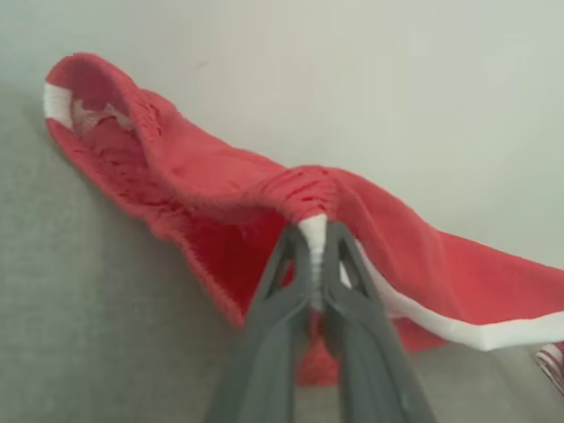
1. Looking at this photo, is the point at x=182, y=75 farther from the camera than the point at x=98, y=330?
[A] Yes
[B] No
A
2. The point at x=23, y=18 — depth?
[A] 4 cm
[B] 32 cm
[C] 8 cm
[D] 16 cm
B
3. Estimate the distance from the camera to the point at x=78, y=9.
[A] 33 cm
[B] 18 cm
A
